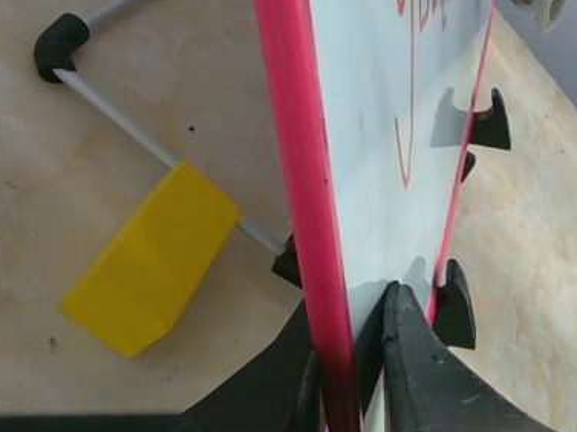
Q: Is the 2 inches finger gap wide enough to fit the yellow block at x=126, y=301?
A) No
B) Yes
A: B)
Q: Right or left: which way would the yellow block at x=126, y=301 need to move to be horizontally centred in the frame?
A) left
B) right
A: B)
